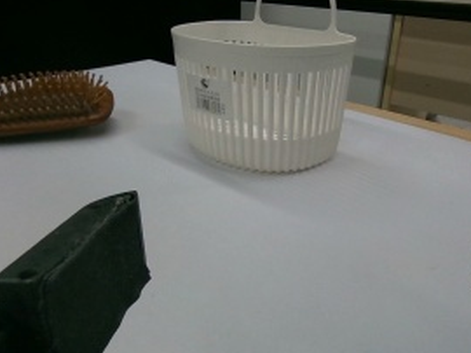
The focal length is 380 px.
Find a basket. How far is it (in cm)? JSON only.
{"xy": [264, 72], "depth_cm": 26.8}
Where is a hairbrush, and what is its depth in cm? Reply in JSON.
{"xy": [51, 100], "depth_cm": 37.2}
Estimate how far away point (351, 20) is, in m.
1.451
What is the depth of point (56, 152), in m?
0.335
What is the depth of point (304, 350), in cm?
16.6
